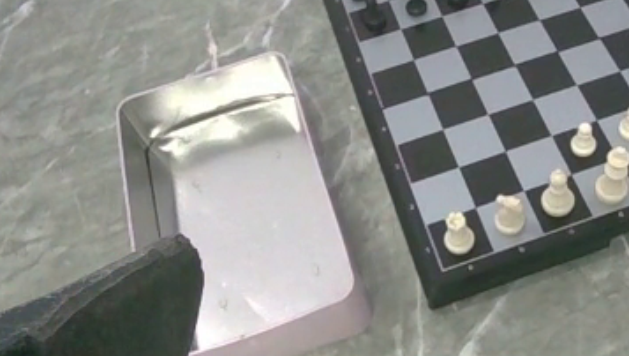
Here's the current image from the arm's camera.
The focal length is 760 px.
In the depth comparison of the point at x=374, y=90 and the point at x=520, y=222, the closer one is the point at x=520, y=222.
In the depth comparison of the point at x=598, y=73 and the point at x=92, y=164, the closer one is the point at x=598, y=73.
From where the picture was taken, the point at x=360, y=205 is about 19.6 in away.
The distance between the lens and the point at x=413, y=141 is 19.5 in.
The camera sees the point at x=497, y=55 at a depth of 20.3 in.
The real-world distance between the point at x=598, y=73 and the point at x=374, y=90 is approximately 6.0 in.
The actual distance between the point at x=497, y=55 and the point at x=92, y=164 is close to 11.6 in.
